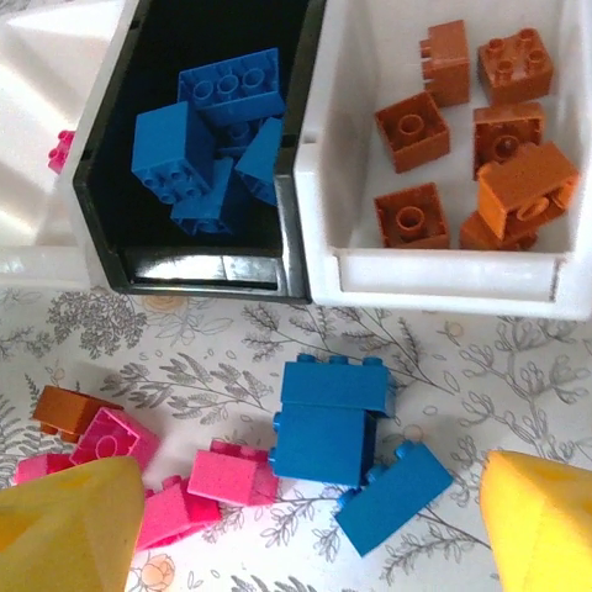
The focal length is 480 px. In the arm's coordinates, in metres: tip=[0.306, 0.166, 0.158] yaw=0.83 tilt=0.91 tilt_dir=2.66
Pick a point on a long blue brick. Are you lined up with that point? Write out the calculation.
Long blue brick: at (398, 490)
Where the gripper would land, going straight down: (398, 495)
Gap right in the picture ≈ 0.000 m
Gap up in the picture ≈ 0.003 m
Picture right, in the arm's axes = (cos(yaw), sin(yaw)) = (cos(0.83), sin(0.83)) = (0.675, 0.738)
Picture up, in the arm's axes = (-sin(yaw), cos(yaw)) = (-0.738, 0.675)
Move = gap right × picture right + gap up × picture up = 0.000 × (0.675, 0.738) + 0.003 × (-0.738, 0.675) = (-0.002, 0.002) m
Target = tip + move = (0.306, 0.166) + (-0.002, 0.002) = (0.304, 0.168) m
Length of the move = √((-0.002)² + 0.002²) = 0.003 m
Lined up (within 0.02 m)? 0.003 < 0.02, so yes
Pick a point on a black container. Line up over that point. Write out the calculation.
Black container: at (147, 255)
Where the gripper would land, going straight down: (398, 495)
Gap right in the picture ≈ -0.118 m
Gap up in the picture ≈ 0.121 m
Picture right, in the arm's axes = (cos(yaw), sin(yaw)) = (cos(0.83), sin(0.83)) = (0.675, 0.738)
Picture up, in the arm's axes = (-sin(yaw), cos(yaw)) = (-0.738, 0.675)
Move = gap right × picture right + gap up × picture up = -0.118 × (0.675, 0.738) + 0.121 × (-0.738, 0.675) = (-0.169, -0.005) m
Target = tip + move = (0.306, 0.166) + (-0.169, -0.005) = (0.137, 0.161) m
Length of the move = √((-0.169)² + (-0.005)²) = 0.169 m
Lined up before moving (within 0.02 m)? 0.169 ≥ 0.02, so no
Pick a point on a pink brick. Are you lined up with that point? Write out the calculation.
Pink brick: at (114, 434)
Where the gripper would land, going straight down: (398, 495)
Gap right in the picture ≈ -0.146 m
Gap up in the picture ≈ 0.034 m
Picture right, in the arm's axes = (cos(yaw), sin(yaw)) = (cos(0.83), sin(0.83)) = (0.675, 0.738)
Picture up, in the arm's axes = (-sin(yaw), cos(yaw)) = (-0.738, 0.675)
Move = gap right × picture right + gap up × picture up = -0.146 × (0.675, 0.738) + 0.034 × (-0.738, 0.675) = (-0.124, -0.085) m
Target = tip + move = (0.306, 0.166) + (-0.124, -0.085) = (0.182, 0.081) m
Length of the move = √((-0.124)² + (-0.085)²) = 0.150 m
Lined up (within 0.02 m)? 0.150 ≥ 0.02, so no
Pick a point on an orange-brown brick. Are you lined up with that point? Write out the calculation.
Orange-brown brick: at (514, 64)
Where the gripper would land, going straight down: (398, 495)
Gap right in the picture ≈ 0.083 m
Gap up in the picture ≈ 0.210 m
Picture right, in the arm's axes = (cos(yaw), sin(yaw)) = (cos(0.83), sin(0.83)) = (0.675, 0.738)
Picture up, in the arm's axes = (-sin(yaw), cos(yaw)) = (-0.738, 0.675)
Move = gap right × picture right + gap up × picture up = 0.083 × (0.675, 0.738) + 0.210 × (-0.738, 0.675) = (-0.099, 0.203) m
Target = tip + move = (0.306, 0.166) + (-0.099, 0.203) = (0.207, 0.369) m
Length of the move = √((-0.099)² + 0.203²) = 0.226 m
Lined up (within 0.02 m)? 0.226 ≥ 0.02, so no
